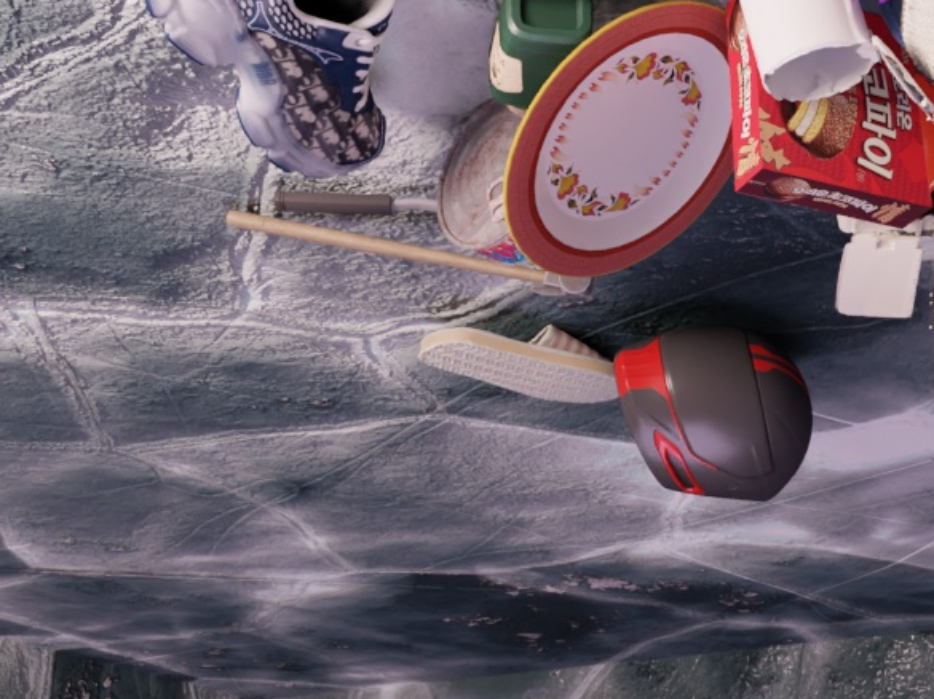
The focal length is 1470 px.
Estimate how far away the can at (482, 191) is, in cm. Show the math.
Edges: (490, 100), (491, 257)
Real size parallel to the image plane: about 12.2 cm
Size in the image = sqrt((491 - 490)^2 + (257 - 100)^2) = 157 px
Depth = focal length * real size / size in the image = 1470 * 12.2 / 157 = 114.2 cm
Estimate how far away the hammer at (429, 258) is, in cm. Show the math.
Edges: (224, 218), (588, 290)
Real size parallel to the image plane: about 32.9 cm
Size in the image = sqrt((588 - 224)^2 + (290 - 218)^2) = 371 px
Depth = focal length * real size / size in the image = 1470 * 32.9 / 371 = 130.4 cm
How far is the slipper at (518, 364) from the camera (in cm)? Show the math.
Edges: (418, 349), (615, 370)
Real size parallel to the image plane: about 20.9 cm
Size in the image = sqrt((615 - 418)^2 + (370 - 349)^2) = 198 px
Depth = focal length * real size / size in the image = 1470 * 20.9 / 198 = 155.2 cm
